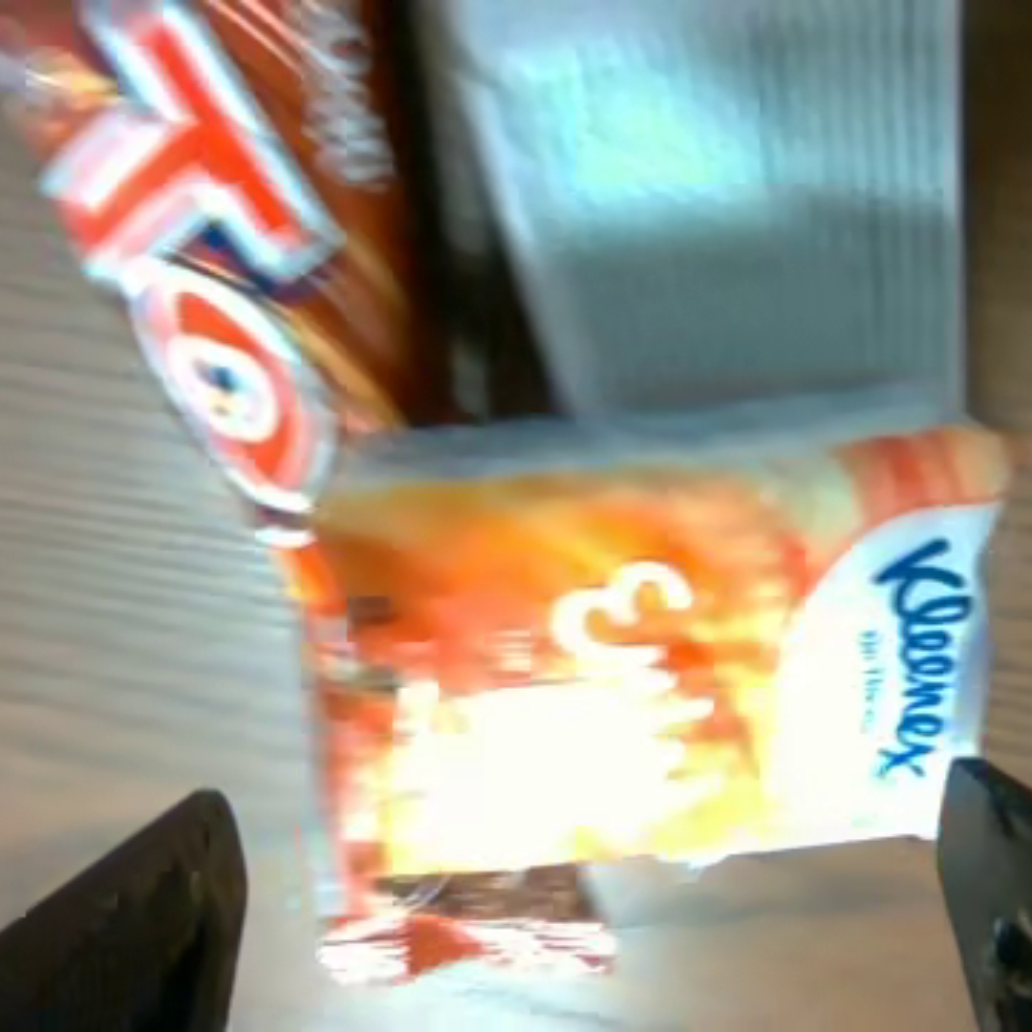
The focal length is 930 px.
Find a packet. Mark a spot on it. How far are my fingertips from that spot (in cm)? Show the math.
Where the fingertips would meet: pixel (565, 854), depth ~ 9.5 cm
Packet: pixel (649, 649), depth ~ 9.7 cm
Ahead = object depth - fingertip depth = 9.7 - 9.5 = 0.2 cm
Right of the fingertips ~ 0.9 cm
Down from the fingertips ~ -2.1 cm
Distance = sqrt(ahead**2 + right**2 + down**2) = sqrt(0.2**2 + 0.9**2 + (-2.1)**2) = 2.3 cm
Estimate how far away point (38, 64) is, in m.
0.102
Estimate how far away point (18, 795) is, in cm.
19.0
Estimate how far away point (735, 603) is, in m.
0.094
